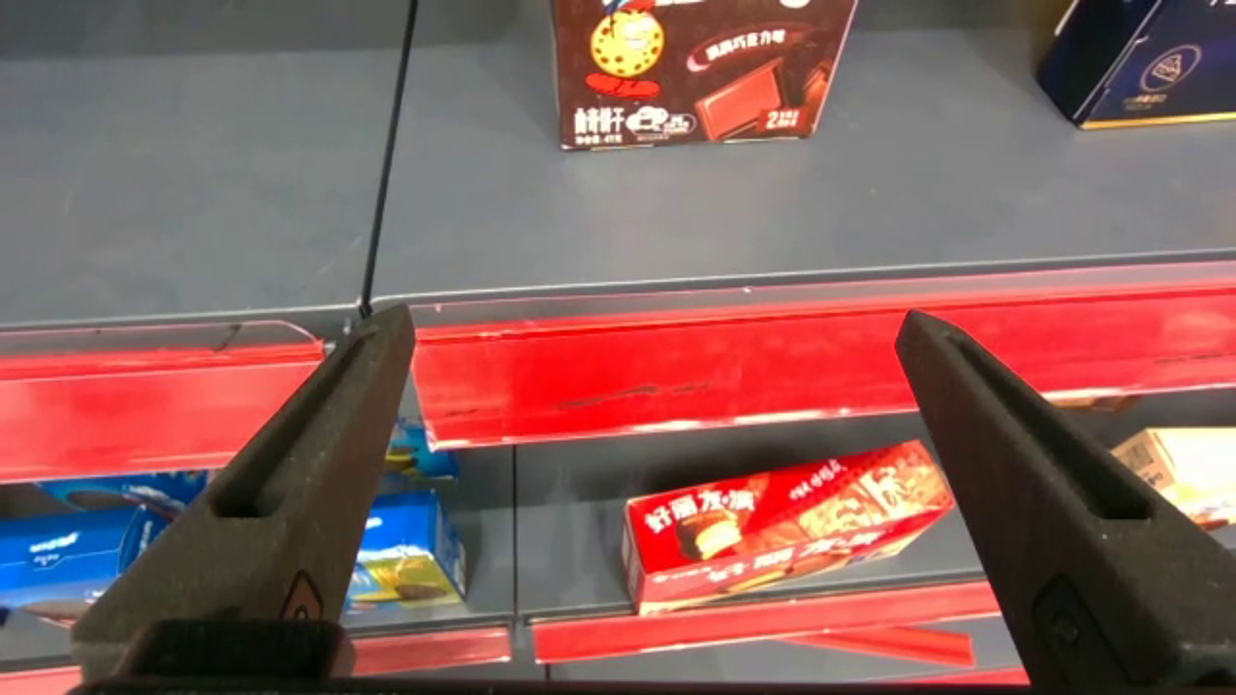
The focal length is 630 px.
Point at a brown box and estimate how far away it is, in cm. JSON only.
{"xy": [684, 70], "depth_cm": 19.5}
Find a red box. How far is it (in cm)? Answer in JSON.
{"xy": [736, 533], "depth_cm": 44.4}
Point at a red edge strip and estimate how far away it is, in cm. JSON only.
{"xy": [599, 638], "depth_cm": 50.8}
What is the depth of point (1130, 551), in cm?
7.1
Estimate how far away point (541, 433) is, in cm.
19.3
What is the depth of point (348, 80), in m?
0.23
